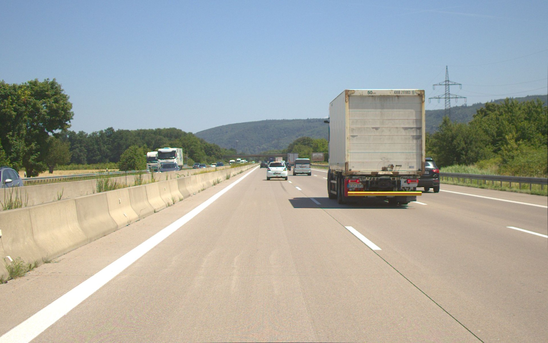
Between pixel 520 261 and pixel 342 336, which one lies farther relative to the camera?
pixel 520 261

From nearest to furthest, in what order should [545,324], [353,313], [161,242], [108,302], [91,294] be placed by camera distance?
[545,324] → [353,313] → [108,302] → [91,294] → [161,242]

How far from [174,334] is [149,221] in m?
15.9

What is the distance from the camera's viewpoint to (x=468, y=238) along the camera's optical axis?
19.4 metres

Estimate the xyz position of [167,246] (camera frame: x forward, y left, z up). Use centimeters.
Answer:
(1743, 186, -138)

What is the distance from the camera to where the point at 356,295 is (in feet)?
36.4

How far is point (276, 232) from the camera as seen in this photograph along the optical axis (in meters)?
20.8

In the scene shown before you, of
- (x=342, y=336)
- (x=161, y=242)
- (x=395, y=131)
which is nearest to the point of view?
(x=342, y=336)

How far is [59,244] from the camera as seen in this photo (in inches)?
602

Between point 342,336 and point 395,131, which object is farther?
point 395,131

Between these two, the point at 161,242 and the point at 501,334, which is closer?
the point at 501,334

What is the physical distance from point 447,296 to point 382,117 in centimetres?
1934

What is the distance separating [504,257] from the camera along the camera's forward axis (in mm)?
15607

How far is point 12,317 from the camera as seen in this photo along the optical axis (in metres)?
9.56

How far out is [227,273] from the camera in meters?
13.4

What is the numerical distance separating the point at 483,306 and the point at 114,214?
12159mm

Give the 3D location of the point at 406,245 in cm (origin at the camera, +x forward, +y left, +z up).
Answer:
(1783, -245, -140)

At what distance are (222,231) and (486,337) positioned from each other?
12.7 m

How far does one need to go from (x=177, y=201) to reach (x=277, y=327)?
24332 mm

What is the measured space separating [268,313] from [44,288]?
3.26m

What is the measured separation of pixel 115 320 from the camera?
9430 millimetres

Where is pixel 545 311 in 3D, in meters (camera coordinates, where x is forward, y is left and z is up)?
(10.03, -2.81, -1.46)

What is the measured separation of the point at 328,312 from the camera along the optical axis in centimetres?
998
